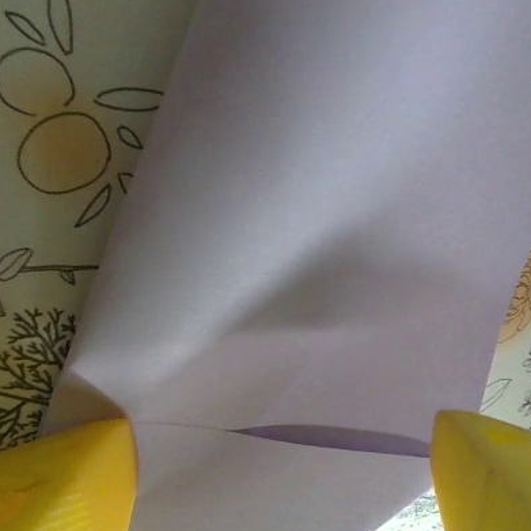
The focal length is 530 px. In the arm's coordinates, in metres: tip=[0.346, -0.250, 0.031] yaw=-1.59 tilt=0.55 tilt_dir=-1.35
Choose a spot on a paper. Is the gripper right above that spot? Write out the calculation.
Paper: pixel (357, 156)
Spot straight below the gripper: (250, 404)
Offset right in the picture ≈ 0.022 m
Offset up in the picture ≈ 0.046 m
Picture right, in the arm's axes = (cos(yaw), sin(yaw)) = (cos(-1.59), sin(-1.59)) = (-0.019, -1.000)
Picture up, in the arm's axes = (-sin(yaw), cos(yaw)) = (1.000, -0.019)
Move = offset right × picture right + offset up × picture up = 0.022 × (-0.019, -1.000) + 0.046 × (1.000, -0.019) = (0.046, -0.023) m
Goal = tip + move = (0.346, -0.250) + (0.046, -0.023) = (0.392, -0.273) m
Distance to move = √(0.046² + (-0.023)²) = 0.051 m
Lined up (within 0.02 m)? 0.051 ≥ 0.02, so no
